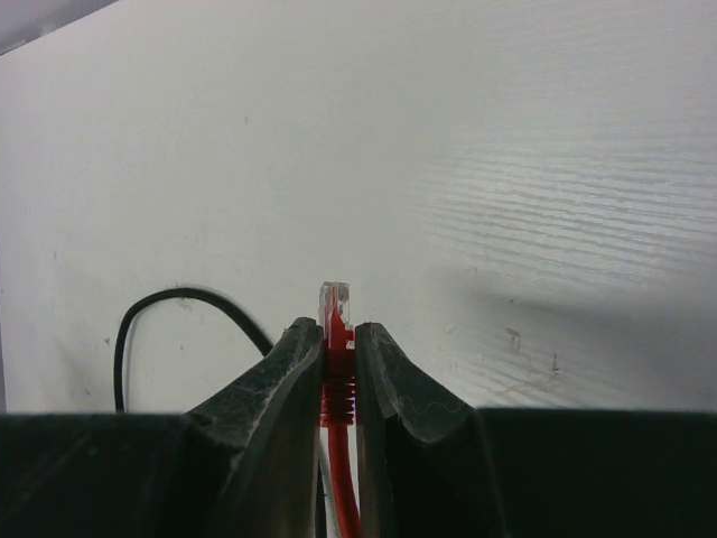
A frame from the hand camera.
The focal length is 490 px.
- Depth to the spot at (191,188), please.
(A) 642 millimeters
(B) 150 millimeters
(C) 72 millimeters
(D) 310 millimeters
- (D) 310 millimeters
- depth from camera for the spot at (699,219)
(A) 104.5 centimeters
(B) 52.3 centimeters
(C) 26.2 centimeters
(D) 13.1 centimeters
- (D) 13.1 centimeters
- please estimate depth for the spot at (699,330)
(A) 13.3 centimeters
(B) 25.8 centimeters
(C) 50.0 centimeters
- (A) 13.3 centimeters
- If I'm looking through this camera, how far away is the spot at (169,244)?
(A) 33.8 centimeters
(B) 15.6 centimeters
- (A) 33.8 centimeters
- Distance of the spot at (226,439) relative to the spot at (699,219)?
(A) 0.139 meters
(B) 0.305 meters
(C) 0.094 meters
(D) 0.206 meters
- (A) 0.139 meters
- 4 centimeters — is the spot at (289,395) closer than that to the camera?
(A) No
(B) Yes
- (A) No
